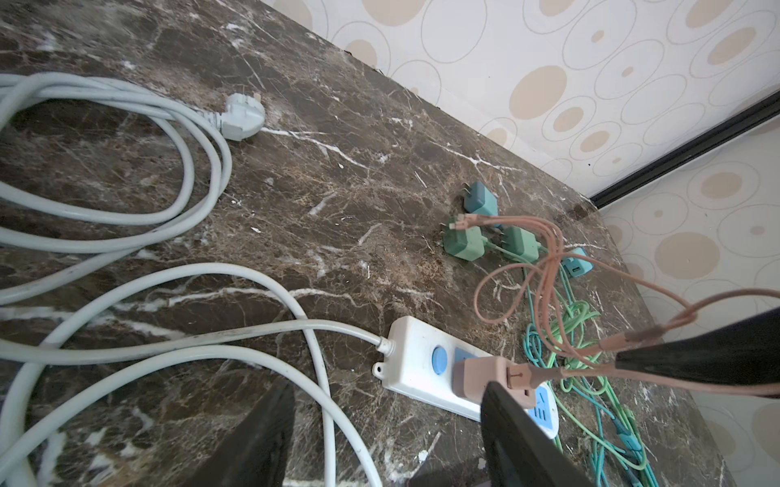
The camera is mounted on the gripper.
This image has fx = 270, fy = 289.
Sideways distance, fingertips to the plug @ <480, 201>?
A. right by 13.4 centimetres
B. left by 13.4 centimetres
A.
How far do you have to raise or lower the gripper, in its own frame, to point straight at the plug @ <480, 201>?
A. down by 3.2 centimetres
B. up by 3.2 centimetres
A.
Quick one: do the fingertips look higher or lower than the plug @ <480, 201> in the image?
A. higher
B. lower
B.
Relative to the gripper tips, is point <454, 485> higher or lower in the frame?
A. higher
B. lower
B.
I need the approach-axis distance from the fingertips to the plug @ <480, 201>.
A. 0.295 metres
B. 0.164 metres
A.
